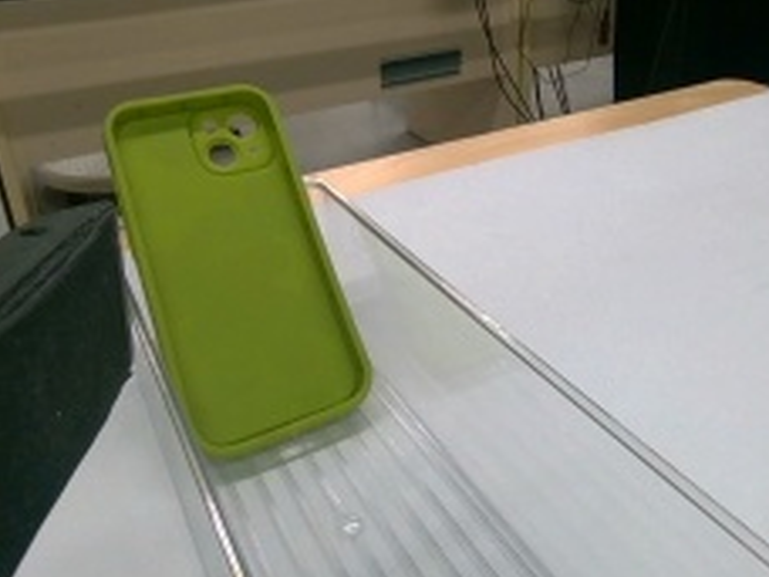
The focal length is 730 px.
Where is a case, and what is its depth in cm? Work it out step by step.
Position in the image: (234, 271)
Edge pixels: (171, 97), (293, 437)
Apparent size = √((293 - 171)² + (437 - 97)²) = 361 px
Actual size ≈ 15.4 cm
Distance = focal length · actual size / apparent size = 730 · 15.4 / 361 = 31.1 cm
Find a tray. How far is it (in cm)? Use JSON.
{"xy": [551, 457], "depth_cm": 27.4}
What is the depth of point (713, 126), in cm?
59.3
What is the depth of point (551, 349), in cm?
33.4
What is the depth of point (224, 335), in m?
0.290
